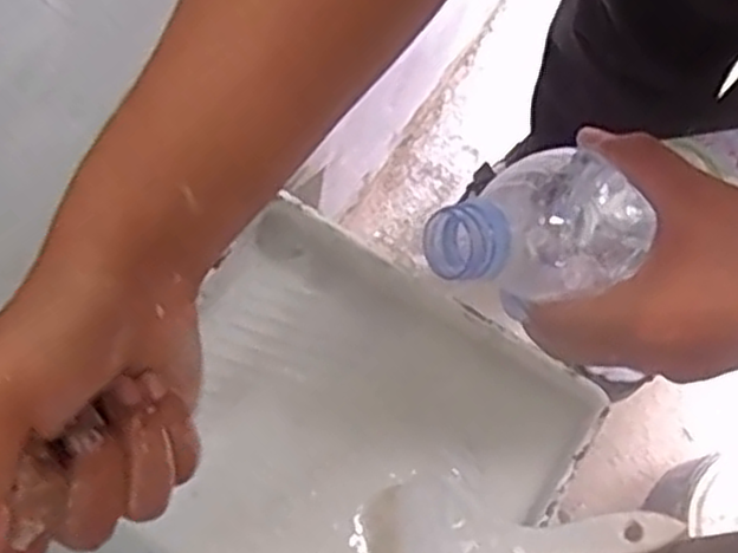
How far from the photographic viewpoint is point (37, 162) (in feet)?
1.583

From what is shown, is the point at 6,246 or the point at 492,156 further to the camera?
the point at 492,156

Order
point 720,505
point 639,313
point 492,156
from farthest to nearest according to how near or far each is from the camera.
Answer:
point 492,156, point 720,505, point 639,313

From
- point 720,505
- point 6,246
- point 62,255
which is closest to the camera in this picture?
point 62,255

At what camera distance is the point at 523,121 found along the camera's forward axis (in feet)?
3.947

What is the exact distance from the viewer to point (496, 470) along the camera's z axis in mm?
586

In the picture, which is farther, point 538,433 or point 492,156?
point 492,156

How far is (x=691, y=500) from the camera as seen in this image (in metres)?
0.890

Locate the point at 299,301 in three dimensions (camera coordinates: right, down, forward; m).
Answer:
(-0.047, 0.019, 0.623)

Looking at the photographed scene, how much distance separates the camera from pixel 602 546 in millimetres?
517

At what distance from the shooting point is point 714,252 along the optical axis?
0.360 m

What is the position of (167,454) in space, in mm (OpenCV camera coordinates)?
(-74, 66, 328)

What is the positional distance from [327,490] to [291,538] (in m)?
0.038

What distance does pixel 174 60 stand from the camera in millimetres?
339

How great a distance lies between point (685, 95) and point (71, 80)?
716 mm

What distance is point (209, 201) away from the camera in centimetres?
34.6

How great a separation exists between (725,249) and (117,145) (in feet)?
0.789

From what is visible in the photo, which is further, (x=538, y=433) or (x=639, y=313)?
(x=538, y=433)

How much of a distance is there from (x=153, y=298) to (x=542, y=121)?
868mm

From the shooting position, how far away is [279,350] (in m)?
0.615

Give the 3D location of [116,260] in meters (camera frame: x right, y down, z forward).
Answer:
(-0.088, -0.005, 0.321)

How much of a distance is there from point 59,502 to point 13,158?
0.226m

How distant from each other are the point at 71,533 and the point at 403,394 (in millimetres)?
335
